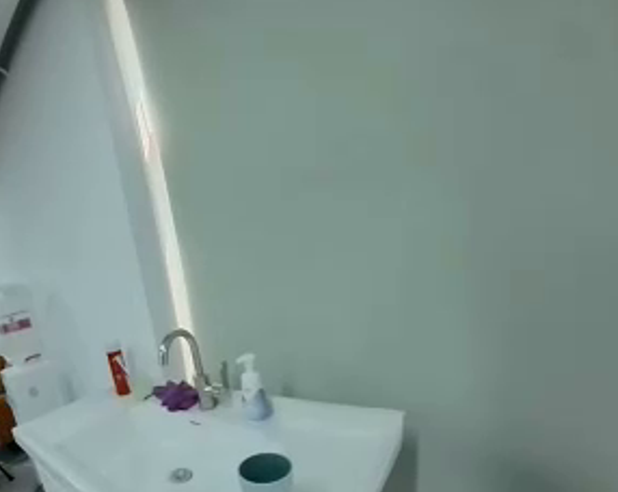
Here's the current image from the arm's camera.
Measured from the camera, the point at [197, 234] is 109.0 cm away.
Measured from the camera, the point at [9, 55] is 144.7 cm away.
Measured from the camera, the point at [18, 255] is 166.6 cm away.
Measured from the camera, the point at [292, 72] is 89.4 cm away.
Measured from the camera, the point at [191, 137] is 106.4 cm away.
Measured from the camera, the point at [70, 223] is 121.6 cm away.
